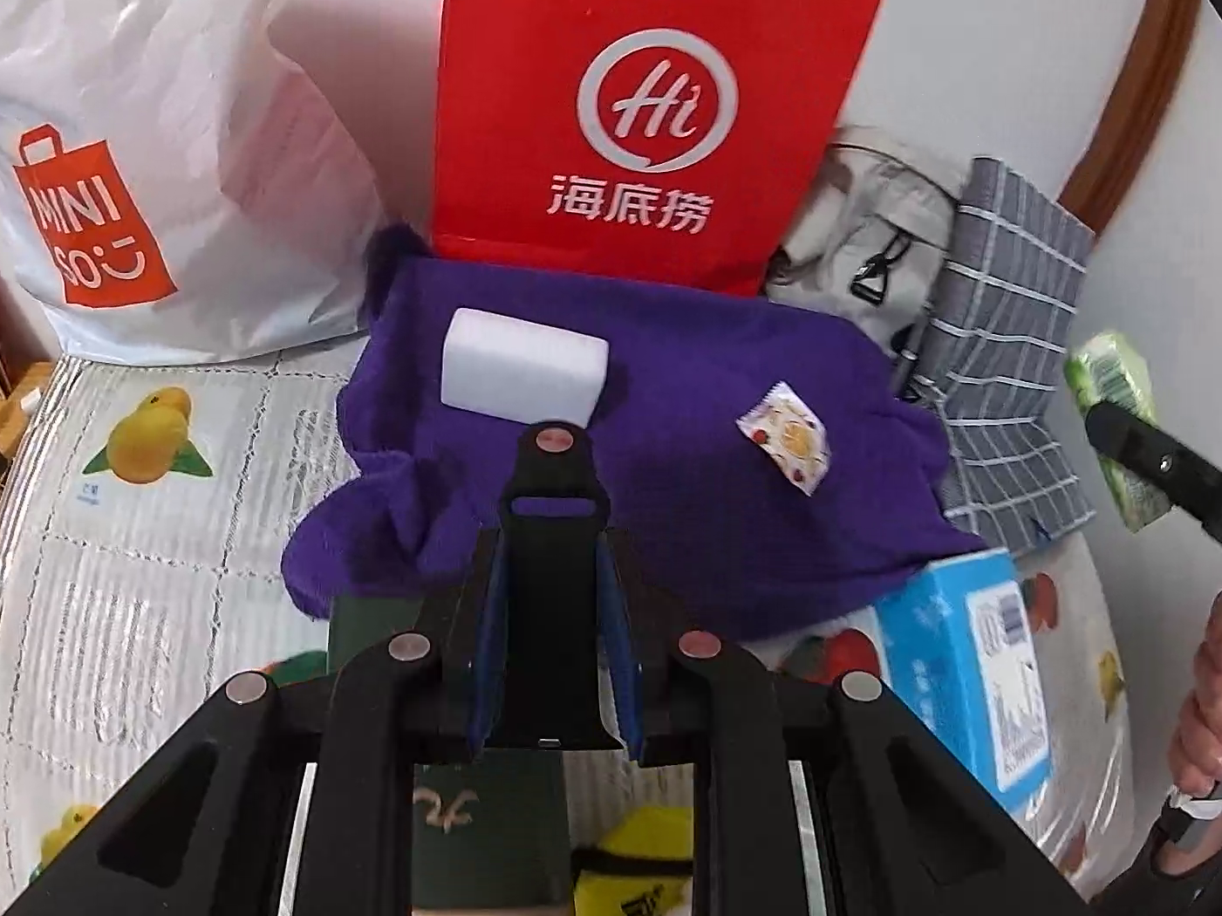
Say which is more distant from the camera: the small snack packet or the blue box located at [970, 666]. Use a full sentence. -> Between the small snack packet and the blue box located at [970, 666], the one lying at greater depth is the small snack packet.
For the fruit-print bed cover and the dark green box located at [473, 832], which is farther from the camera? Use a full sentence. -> Seen from the camera, of the fruit-print bed cover and the dark green box located at [473, 832] the further one is the fruit-print bed cover.
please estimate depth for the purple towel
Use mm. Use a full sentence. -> From the lens, the purple towel is about 293 millimeters away.
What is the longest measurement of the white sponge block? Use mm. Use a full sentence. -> The length of the white sponge block is about 82 millimeters.
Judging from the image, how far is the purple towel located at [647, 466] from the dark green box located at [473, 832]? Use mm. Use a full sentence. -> The actual distance between the purple towel and the dark green box located at [473, 832] is close to 208 millimeters.
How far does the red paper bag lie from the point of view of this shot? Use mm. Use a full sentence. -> Relative to the camera, the red paper bag sits at a depth of 241 millimeters.
